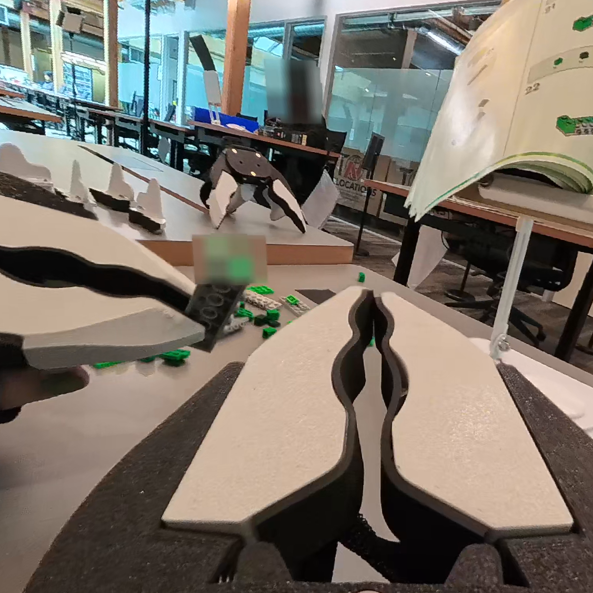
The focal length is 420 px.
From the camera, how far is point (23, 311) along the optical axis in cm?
15.4

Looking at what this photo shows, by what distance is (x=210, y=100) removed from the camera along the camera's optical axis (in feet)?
11.82

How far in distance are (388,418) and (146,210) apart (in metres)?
0.54

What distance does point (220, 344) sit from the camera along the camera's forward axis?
14.12 inches

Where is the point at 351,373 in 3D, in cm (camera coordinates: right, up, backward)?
(1.3, -1.8, -9.6)

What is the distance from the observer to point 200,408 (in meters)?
0.09

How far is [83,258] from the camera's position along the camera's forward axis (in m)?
0.17

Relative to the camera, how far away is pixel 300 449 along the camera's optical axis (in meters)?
0.07

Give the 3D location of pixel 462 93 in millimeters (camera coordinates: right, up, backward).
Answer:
(147, 176, -361)

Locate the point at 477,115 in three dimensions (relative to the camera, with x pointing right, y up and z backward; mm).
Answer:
(141, 138, -315)

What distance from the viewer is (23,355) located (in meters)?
0.15

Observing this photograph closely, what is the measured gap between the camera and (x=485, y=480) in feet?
0.21

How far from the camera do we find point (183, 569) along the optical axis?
0.06 metres
